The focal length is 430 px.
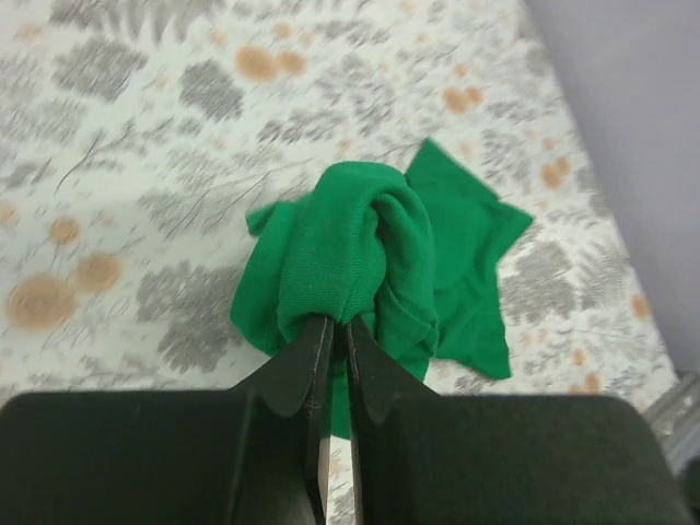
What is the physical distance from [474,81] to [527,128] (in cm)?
10.5

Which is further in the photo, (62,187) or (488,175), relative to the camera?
(488,175)

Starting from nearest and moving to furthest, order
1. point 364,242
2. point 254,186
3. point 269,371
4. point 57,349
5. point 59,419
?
point 59,419, point 269,371, point 364,242, point 57,349, point 254,186

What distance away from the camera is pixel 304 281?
0.13 meters

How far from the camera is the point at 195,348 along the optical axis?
334 mm

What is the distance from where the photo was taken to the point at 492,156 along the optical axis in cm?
55.5

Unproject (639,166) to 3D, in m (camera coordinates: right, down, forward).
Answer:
(0.448, -0.150, 0.637)

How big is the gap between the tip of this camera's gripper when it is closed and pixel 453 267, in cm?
32.5

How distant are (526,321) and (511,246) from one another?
0.09 metres

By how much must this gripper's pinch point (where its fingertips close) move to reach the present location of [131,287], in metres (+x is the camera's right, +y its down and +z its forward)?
(-0.158, -0.002, 0.174)

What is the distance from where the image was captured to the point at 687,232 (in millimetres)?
605

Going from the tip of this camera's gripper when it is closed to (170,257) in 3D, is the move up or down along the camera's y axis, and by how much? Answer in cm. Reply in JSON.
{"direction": "up", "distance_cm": 2.5}

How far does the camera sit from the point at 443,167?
1.641 ft

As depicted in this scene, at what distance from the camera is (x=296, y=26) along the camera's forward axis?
459 mm

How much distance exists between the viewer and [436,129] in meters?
0.52

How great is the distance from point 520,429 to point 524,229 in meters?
0.55

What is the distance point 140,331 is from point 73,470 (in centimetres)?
32.0

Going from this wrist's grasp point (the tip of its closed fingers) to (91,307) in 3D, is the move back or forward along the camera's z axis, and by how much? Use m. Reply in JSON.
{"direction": "forward", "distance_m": 0.159}

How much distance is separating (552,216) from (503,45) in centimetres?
26.7

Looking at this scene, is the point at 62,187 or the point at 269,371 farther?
the point at 62,187

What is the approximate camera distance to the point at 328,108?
452mm

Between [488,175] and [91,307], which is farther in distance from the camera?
[488,175]

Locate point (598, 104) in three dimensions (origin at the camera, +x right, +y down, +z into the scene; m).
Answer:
(0.402, -0.253, 0.662)

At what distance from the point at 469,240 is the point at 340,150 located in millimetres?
172

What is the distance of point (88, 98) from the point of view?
0.34 m

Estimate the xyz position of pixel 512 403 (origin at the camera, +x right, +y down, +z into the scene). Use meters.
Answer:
(0.013, 0.011, 0.033)

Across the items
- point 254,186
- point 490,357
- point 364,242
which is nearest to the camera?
point 364,242
